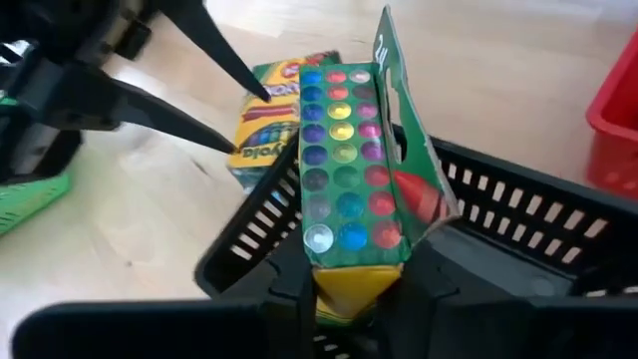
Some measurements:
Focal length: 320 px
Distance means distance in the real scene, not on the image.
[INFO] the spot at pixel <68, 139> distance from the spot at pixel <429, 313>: 18.3 cm
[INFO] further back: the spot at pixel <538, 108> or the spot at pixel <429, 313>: The spot at pixel <538, 108>
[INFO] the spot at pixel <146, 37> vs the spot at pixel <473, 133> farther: The spot at pixel <473, 133>
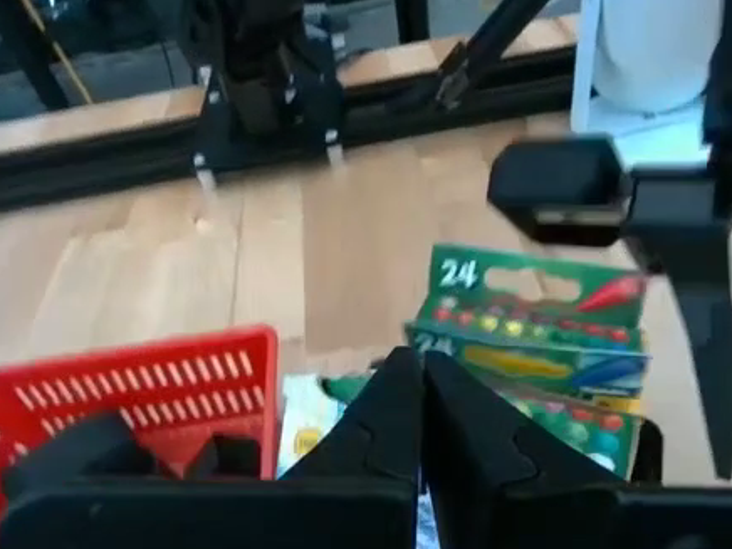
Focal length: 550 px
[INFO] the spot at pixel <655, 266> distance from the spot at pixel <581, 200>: 3.9 cm
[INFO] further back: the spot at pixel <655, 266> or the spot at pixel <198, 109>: The spot at pixel <198, 109>
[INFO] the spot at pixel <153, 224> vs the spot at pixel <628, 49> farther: The spot at pixel <153, 224>
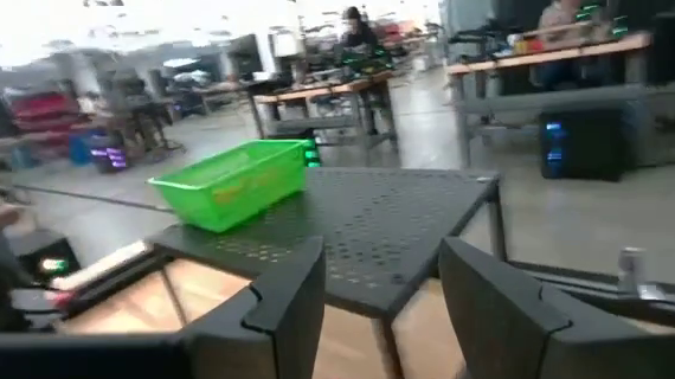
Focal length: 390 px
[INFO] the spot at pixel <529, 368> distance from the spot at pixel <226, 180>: 38.4 cm
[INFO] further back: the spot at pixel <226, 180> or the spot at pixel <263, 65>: The spot at pixel <263, 65>
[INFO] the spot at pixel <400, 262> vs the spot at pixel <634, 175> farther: The spot at pixel <634, 175>
